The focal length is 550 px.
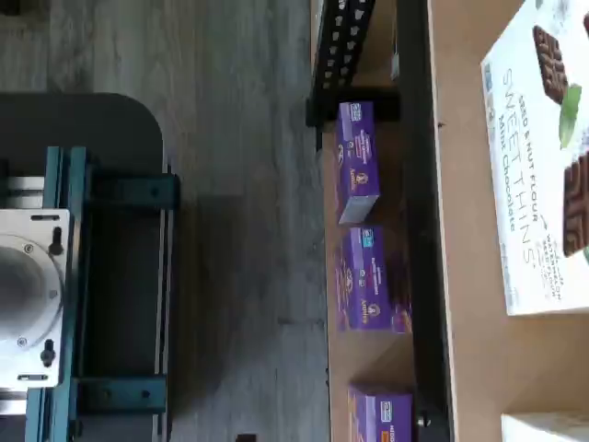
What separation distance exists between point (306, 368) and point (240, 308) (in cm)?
16.1

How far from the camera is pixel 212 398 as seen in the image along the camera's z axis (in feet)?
3.215

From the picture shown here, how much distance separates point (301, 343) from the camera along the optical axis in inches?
39.67

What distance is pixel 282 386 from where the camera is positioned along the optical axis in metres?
0.994

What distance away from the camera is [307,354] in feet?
3.295

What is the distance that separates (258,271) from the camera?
1.029 m

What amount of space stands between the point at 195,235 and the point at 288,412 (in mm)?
360

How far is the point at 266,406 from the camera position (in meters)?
0.987

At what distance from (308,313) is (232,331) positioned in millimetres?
143

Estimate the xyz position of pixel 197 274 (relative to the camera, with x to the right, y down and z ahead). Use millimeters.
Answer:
(-192, 80, 1015)

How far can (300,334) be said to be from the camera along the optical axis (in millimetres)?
1010

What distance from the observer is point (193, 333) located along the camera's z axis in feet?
3.308

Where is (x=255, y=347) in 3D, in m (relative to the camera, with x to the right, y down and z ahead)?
(-0.085, 0.211, 1.005)

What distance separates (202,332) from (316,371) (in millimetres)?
217

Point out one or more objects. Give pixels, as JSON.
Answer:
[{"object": "floor", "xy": [230, 230]}]
